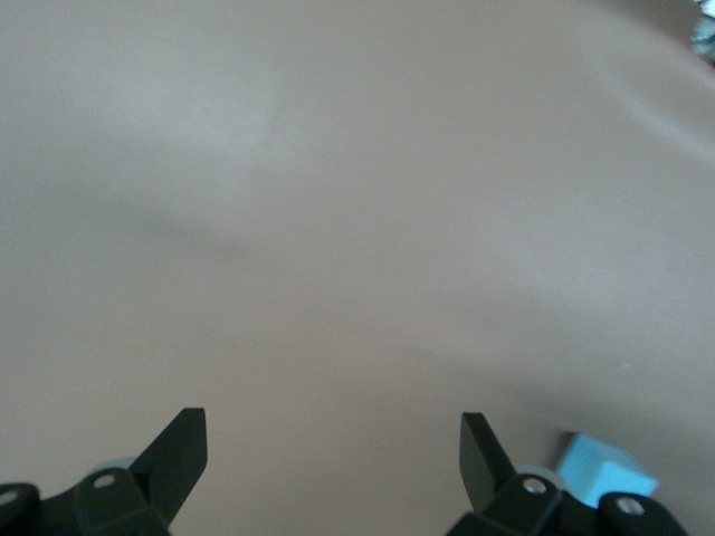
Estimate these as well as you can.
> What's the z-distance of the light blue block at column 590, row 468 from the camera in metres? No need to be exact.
0.46 m from the camera.
